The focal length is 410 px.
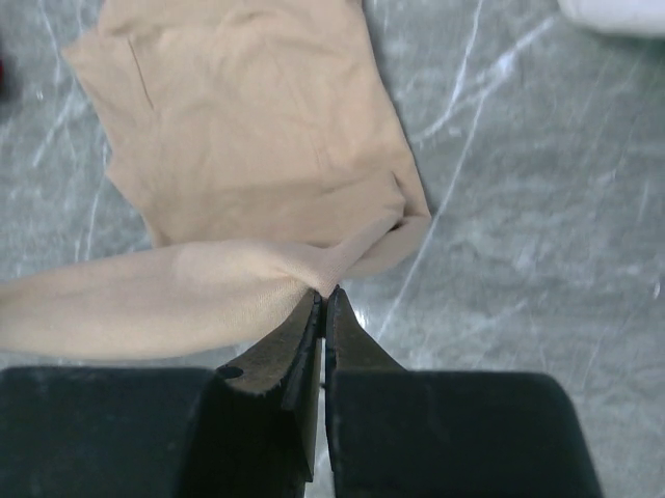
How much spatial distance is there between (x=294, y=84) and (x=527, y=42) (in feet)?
0.553

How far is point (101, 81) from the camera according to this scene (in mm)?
351

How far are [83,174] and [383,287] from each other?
298 mm

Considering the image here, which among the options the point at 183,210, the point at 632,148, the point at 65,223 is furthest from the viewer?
the point at 65,223

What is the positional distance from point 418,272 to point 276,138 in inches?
6.03

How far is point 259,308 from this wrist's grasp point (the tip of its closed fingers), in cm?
3.2

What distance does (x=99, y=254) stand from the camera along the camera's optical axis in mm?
385

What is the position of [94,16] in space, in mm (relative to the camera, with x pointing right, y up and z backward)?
(-218, 204, -356)

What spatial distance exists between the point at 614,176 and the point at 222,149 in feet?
0.957

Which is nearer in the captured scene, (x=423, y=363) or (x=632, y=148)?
(x=632, y=148)

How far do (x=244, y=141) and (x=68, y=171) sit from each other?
0.617 ft

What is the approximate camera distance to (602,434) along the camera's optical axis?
296 millimetres

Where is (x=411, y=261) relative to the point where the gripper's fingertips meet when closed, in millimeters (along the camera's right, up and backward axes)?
(60, 7, -166)

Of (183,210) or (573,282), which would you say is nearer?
(573,282)

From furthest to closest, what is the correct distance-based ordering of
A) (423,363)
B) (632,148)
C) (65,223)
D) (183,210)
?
(65,223), (183,210), (423,363), (632,148)

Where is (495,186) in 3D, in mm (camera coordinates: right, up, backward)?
(111, 44, -294)

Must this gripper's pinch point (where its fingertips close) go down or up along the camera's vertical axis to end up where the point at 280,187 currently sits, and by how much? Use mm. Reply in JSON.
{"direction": "up", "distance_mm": 66}

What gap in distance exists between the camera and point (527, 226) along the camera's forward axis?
0.957 feet

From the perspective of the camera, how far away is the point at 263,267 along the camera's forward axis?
0.542ft

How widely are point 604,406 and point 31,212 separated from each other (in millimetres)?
530

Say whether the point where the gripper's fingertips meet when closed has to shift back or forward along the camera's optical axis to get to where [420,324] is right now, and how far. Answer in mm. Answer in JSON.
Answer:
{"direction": "forward", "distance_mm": 169}

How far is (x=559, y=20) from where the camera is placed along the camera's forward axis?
27.2cm

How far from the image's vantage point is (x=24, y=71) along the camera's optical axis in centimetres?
38.1

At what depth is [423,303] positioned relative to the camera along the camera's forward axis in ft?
1.037

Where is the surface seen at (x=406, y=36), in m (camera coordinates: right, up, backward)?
(0.048, 0.154, -0.296)

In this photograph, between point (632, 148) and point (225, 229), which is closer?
point (632, 148)

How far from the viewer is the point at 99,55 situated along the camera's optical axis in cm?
34.8
